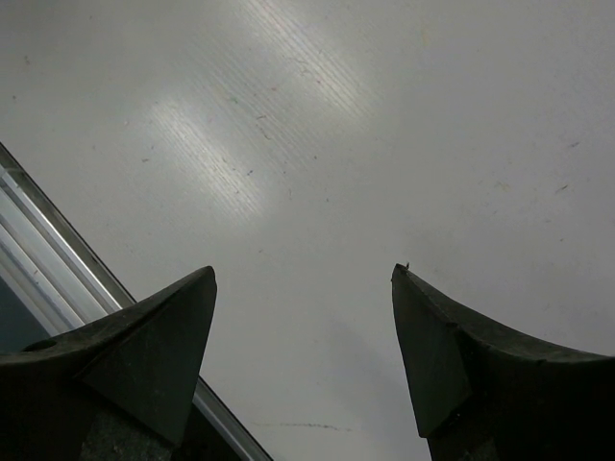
What's the camera's distance to point (454, 412)? I need it in mm. Don't use digits. eighty-one millimetres
Please report the distance between the lens and point (466, 291). I need it in mm. Don't use digits. three hundred thirty-six millimetres
Tell me the distance from the viewpoint to point (434, 67). I need it in mm. Don't use digits. three hundred twenty-three millimetres
What's the range from the camera to point (91, 387)? I need it in mm. Don't use digits. sixty-nine millimetres
How far does point (360, 320) sit from point (454, 412)? I need it in mm. Don't use digits. two hundred seventy-six millimetres
Let me know the depth of point (360, 320). I need it in mm. Don't use digits. three hundred fifty-four millimetres
How long would a straight line from point (466, 291) to point (159, 221) be? I need it in mm. Don't use digits. three hundred one millimetres
distance camera point (159, 221)
I need it in mm. Don't use digits. three hundred seventy-seven millimetres
